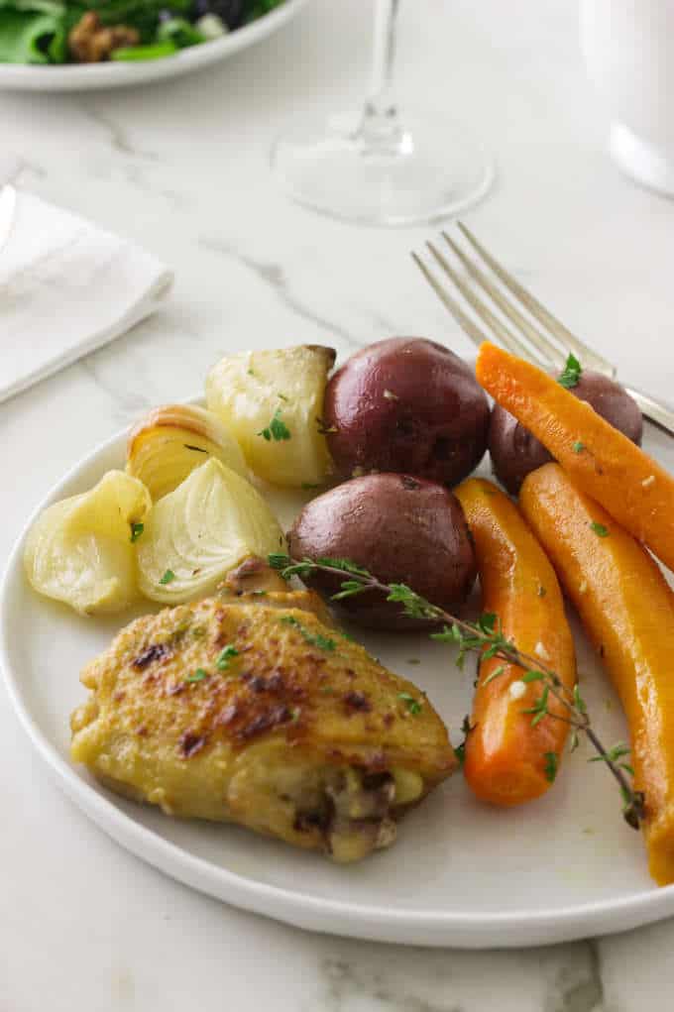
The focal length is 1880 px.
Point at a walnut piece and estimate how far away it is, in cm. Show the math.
Position in the image: (98, 39)
Opposite edges: (67, 42), (139, 36)
Size in pixels = √((139 − 67)² + (42 − 36)²) = 72 px
Physical size ≈ 3.0 cm
Depth = focal length × physical size / size in pixels = 1880 × 3.0 / 72 = 78.3 cm
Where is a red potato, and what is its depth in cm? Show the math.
Position in the image: (389, 542)
Opposite edges: (295, 520), (474, 565)
Size in pixels = √((474 − 295)² + (565 − 520)²) = 185 px
Physical size ≈ 4.8 cm
Depth = focal length × physical size / size in pixels = 1880 × 4.8 / 185 = 48.8 cm
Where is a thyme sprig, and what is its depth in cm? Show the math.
Position in the image: (487, 647)
Opposite edges: (275, 553), (641, 793)
Size in pixels = √((641 − 275)² + (793 − 553)²) = 438 px
Physical size ≈ 10.8 cm
Depth = focal length × physical size / size in pixels = 1880 × 10.8 / 438 = 46.4 cm
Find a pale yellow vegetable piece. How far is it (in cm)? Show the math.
Position in the image: (203, 534)
Opposite edges: (141, 588), (256, 490)
Size in pixels = √((256 − 141)² + (588 − 490)²) = 151 px
Physical size ≈ 4.1 cm
Depth = focal length × physical size / size in pixels = 1880 × 4.1 / 151 = 51.0 cm
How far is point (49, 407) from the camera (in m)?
0.625
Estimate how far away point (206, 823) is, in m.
0.446
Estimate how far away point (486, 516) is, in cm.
52.6
